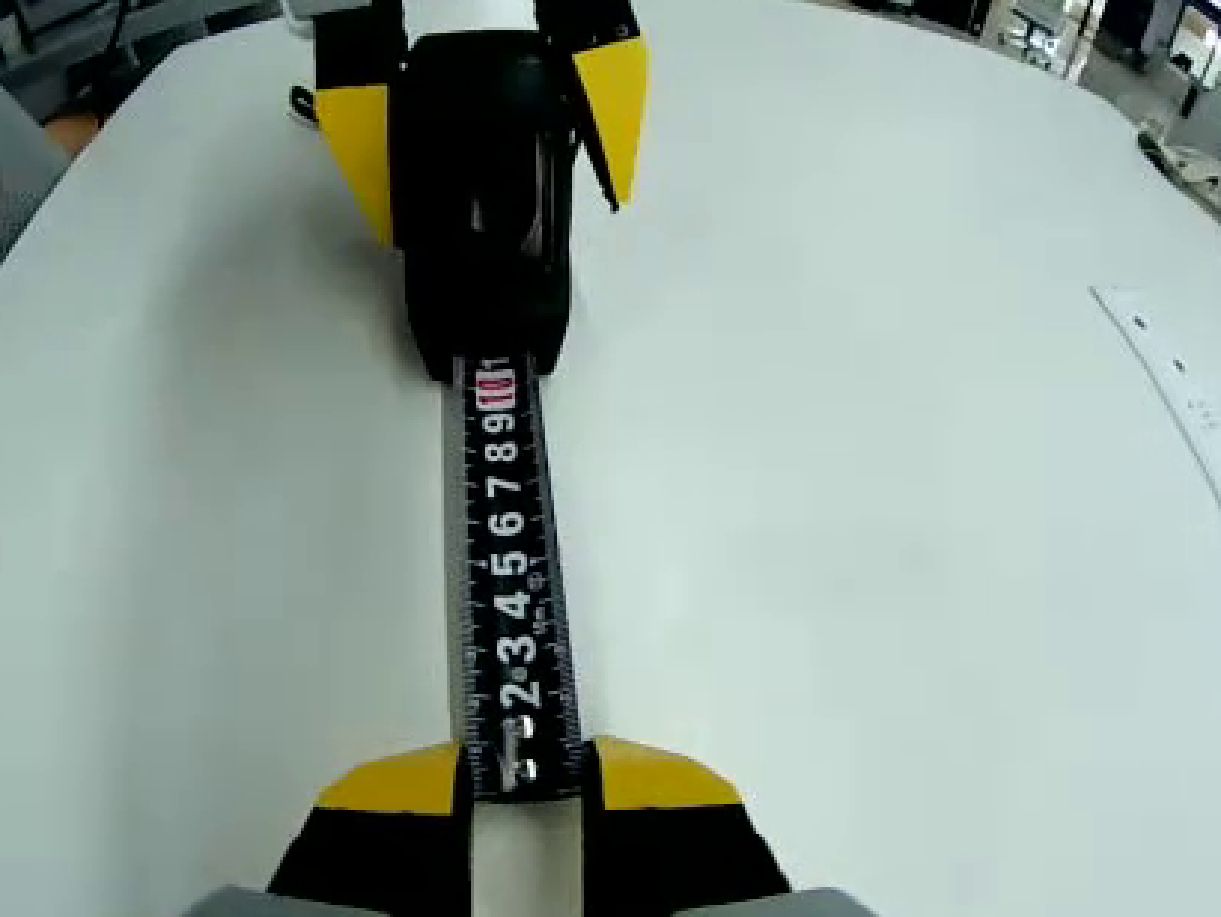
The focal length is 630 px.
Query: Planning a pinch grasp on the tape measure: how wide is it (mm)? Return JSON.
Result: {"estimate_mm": 21}
